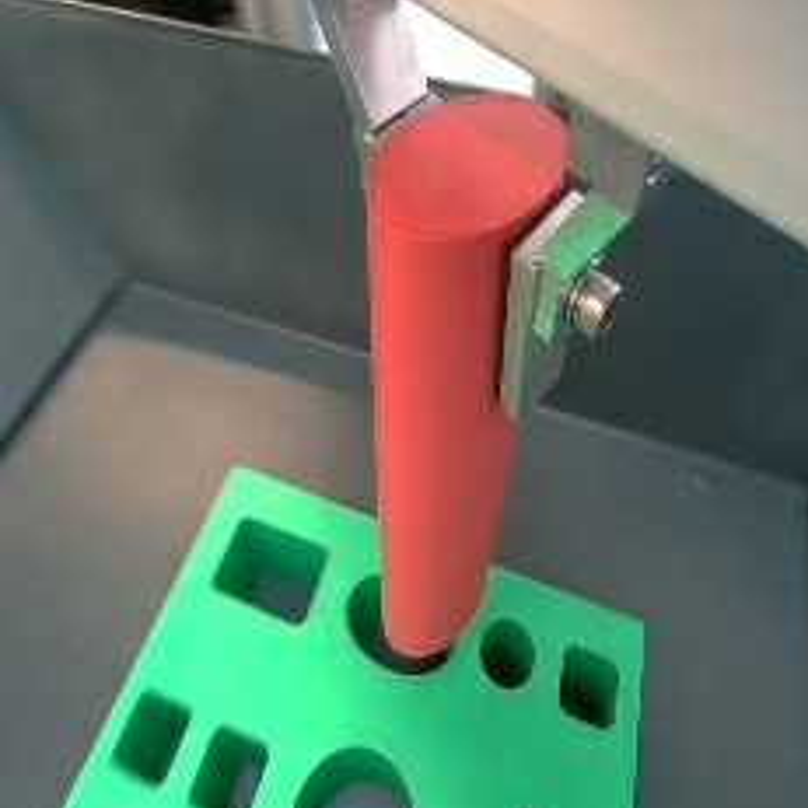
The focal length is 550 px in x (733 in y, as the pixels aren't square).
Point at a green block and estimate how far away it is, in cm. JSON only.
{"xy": [526, 729], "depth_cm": 24.5}
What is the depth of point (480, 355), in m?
0.125
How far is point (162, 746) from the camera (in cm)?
26.4
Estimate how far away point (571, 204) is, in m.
0.111
